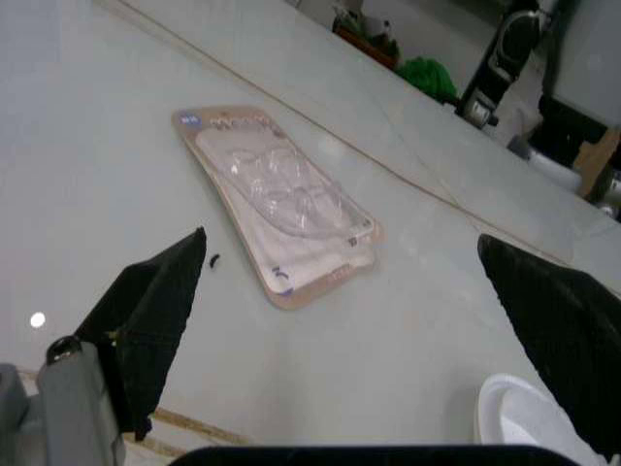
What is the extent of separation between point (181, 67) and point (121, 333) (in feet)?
1.056

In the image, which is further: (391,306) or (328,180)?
(328,180)

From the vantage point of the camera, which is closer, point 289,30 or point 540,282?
point 540,282

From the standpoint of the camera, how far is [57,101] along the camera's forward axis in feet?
0.787

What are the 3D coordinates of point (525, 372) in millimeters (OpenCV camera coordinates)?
(167, 81, 239)

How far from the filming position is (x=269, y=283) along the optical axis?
203mm

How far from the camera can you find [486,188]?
42.6 cm

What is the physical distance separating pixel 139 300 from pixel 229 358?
0.099m

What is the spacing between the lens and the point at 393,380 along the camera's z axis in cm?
19.6

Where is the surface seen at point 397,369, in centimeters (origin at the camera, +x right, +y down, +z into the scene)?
(5.7, 6.6, 20.1)

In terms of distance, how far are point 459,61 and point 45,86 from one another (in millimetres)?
2185

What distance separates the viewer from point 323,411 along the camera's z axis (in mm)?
169

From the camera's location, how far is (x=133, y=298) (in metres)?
0.078

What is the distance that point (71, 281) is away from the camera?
165mm

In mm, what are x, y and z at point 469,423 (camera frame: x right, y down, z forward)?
(101, 90, 194)

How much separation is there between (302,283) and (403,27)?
2.145 m

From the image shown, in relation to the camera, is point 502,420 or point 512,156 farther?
point 512,156

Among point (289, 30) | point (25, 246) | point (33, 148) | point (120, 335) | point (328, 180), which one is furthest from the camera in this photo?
point (289, 30)

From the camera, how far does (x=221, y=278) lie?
0.198m

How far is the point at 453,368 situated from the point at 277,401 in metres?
0.130

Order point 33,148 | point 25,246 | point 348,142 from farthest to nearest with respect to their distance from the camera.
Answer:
point 348,142 > point 33,148 > point 25,246

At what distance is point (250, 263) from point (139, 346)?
5.54 inches

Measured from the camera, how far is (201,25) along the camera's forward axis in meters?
0.417
